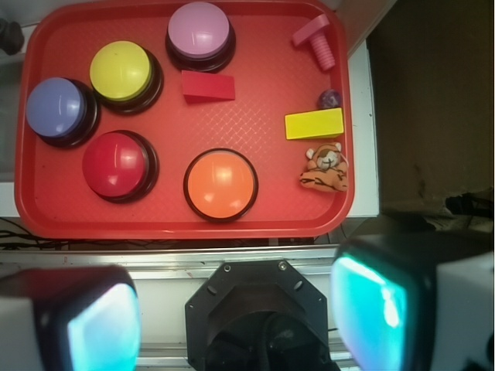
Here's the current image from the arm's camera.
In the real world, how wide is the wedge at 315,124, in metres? ~0.032 metres.
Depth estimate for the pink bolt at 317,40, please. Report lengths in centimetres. ~30.2 centimetres.
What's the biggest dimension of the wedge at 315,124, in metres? ~0.065 metres.
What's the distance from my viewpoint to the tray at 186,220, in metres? ~0.304 metres.
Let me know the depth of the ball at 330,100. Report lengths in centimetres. ~29.4 centimetres.
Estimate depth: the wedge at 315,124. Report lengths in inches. ~11.7 inches.
